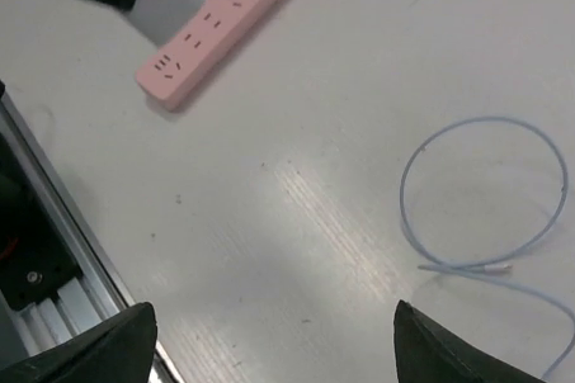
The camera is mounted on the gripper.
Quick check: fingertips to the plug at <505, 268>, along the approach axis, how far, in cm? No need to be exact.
Depth-wise, along the approach, the plug at <505, 268> lies in front of the fingers by 16 centimeters.
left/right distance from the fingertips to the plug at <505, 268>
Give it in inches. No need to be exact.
The left/right displacement of the plug at <505, 268> relative to the tool tip is 7 inches to the right.
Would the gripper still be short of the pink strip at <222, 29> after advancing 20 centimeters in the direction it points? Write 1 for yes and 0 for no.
1
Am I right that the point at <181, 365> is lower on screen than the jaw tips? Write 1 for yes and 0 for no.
1.
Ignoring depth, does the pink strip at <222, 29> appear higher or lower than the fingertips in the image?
The pink strip at <222, 29> is higher in the image.
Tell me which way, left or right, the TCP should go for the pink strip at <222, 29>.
Measured against the claw, the pink strip at <222, 29> lies left.
